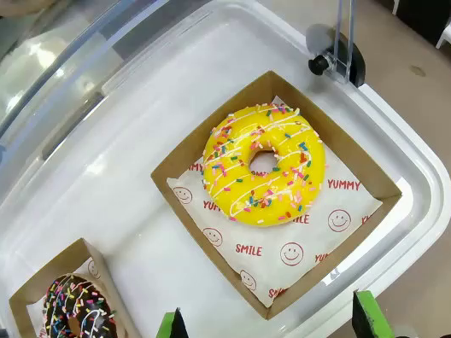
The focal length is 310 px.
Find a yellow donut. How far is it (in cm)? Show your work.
Position in the image: (270, 200)
Edge pixels: (203, 165), (324, 165)
Apparent size = 324 - 203 = 121 px
Real size ≈ 8.8 cm
Depth = focal length · real size / apparent size = 310 · 8.8 / 121 = 22.5 cm
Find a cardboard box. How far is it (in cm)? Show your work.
Position in the image: (262, 90)
Edge pixels: (208, 118), (339, 262)
Apparent size = √((339 - 208)² + (262 - 118)²) = 195 px
Real size ≈ 14.7 cm
Depth = focal length · real size / apparent size = 310 · 14.7 / 195 = 23.4 cm
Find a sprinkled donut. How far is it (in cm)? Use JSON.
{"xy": [73, 298], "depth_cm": 21.9}
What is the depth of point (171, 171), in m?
0.242
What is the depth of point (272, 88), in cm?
23.7
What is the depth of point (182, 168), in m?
0.245
